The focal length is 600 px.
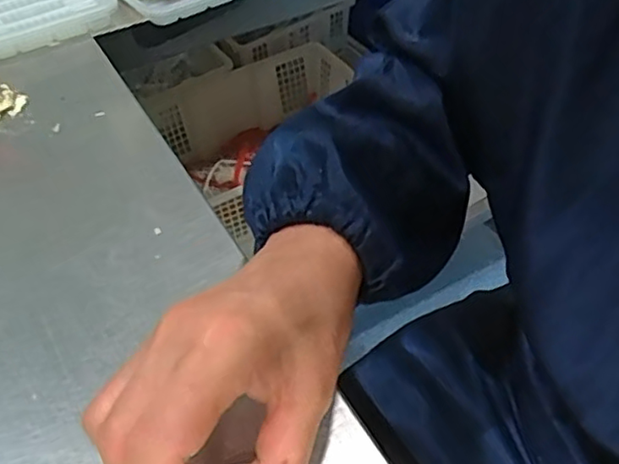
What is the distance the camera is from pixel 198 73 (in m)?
1.286

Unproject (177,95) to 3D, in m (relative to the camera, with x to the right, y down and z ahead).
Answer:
(-0.282, -0.290, 1.285)

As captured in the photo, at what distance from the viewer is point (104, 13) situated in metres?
0.570

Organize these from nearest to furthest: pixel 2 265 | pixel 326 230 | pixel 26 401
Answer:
pixel 326 230 < pixel 26 401 < pixel 2 265

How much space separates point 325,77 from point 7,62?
912 mm

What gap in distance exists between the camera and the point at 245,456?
0.267 metres

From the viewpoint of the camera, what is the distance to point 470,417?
41.6cm

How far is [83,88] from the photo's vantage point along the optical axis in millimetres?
515

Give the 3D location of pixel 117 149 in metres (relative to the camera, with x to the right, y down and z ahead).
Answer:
(-0.144, -0.062, 0.451)

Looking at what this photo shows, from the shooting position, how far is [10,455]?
0.960ft

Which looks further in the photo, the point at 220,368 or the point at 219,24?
the point at 219,24

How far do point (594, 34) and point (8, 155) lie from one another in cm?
40.7

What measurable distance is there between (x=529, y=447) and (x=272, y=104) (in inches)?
43.97

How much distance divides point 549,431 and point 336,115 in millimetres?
223

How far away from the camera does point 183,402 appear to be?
0.201 m

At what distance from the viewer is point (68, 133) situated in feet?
1.535

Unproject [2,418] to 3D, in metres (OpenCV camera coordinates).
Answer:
(-0.155, 0.094, 0.306)

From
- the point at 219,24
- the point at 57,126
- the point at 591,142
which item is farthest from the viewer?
the point at 219,24

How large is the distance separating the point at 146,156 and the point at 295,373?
10.37 inches

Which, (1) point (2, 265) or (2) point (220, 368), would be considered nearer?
(2) point (220, 368)

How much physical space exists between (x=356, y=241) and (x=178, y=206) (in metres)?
0.178

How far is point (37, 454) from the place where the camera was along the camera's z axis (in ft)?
0.959

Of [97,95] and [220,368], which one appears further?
[97,95]
